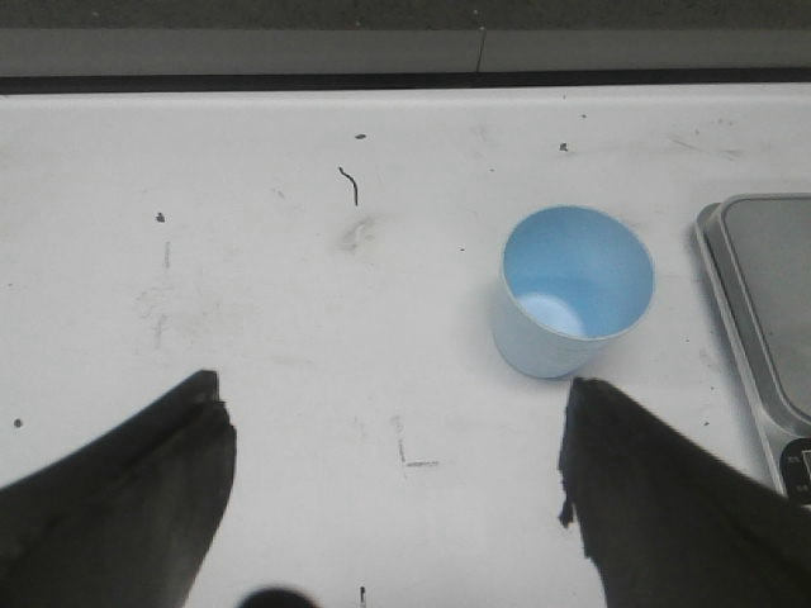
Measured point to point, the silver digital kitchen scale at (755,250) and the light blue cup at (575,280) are 10.7 cm apart.
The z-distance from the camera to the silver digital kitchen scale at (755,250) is 36.5 cm.
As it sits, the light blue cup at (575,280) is 7.9 cm tall.
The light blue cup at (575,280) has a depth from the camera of 36.2 cm.
